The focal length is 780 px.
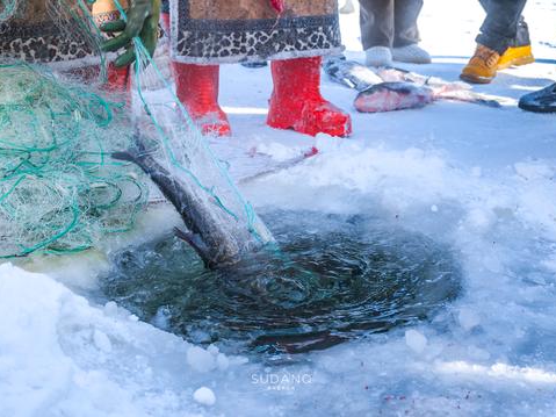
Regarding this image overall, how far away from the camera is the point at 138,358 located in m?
1.68

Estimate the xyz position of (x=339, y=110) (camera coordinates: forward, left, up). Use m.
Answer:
(3.52, -0.28, 0.44)

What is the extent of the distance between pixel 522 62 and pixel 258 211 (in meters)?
3.49

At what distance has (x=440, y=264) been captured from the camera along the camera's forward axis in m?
2.22

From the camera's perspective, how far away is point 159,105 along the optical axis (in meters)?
2.55

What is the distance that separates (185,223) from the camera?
2264 mm

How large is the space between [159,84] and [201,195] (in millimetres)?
1616

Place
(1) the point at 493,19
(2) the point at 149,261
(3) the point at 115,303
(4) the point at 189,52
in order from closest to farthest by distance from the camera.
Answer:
(3) the point at 115,303 < (2) the point at 149,261 < (4) the point at 189,52 < (1) the point at 493,19

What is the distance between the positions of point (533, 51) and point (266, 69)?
2144 mm

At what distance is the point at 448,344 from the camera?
1755 mm

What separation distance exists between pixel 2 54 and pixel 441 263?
5.45ft

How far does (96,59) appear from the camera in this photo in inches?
115

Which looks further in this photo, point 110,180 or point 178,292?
point 110,180

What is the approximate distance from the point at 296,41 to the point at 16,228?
1596 mm

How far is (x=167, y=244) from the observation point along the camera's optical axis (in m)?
2.36

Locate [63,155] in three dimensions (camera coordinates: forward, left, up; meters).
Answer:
(2.41, 0.66, 0.16)

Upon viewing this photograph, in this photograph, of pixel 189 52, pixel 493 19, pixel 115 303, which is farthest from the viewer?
pixel 493 19

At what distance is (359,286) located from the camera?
6.87 ft

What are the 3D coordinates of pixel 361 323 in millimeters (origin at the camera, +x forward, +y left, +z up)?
(1879, -201, -277)

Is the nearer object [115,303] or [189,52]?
[115,303]

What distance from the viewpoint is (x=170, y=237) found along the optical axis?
7.92 ft

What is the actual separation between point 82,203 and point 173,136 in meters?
0.35

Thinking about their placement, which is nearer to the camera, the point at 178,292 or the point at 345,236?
the point at 178,292
